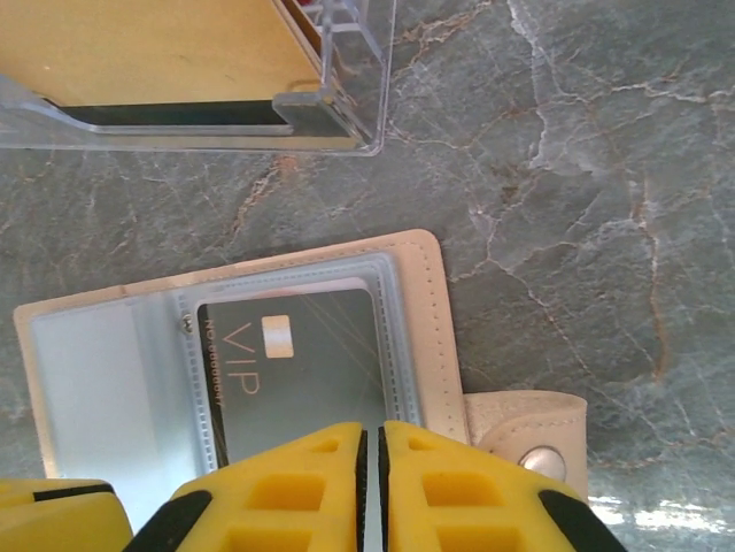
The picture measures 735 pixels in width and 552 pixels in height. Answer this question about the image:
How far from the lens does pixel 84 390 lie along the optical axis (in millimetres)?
150

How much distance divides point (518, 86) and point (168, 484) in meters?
0.15

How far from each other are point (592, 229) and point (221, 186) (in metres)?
0.10

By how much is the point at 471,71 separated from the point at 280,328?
0.08 meters

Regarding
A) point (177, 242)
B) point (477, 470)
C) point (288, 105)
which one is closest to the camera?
point (477, 470)

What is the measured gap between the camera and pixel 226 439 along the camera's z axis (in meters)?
0.13

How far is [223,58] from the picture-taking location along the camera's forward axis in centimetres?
8.8

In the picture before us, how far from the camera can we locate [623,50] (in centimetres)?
9.2

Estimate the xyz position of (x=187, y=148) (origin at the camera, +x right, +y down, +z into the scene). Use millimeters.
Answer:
(-56, -37, 135)

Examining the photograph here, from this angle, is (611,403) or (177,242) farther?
(177,242)

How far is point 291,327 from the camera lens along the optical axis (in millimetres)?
116

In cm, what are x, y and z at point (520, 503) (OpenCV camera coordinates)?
(2.0, 3.1, 6.0)

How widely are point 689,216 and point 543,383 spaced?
0.152 feet

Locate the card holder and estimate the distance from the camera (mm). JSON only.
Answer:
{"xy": [431, 299], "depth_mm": 107}

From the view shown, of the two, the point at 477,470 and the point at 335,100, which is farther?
the point at 335,100

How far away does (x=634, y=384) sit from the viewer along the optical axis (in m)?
0.10

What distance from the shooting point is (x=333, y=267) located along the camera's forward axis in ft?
0.38

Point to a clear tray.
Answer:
(356,138)

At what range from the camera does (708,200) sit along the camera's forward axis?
0.09 meters

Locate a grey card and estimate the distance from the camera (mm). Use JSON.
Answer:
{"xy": [304, 357], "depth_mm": 115}
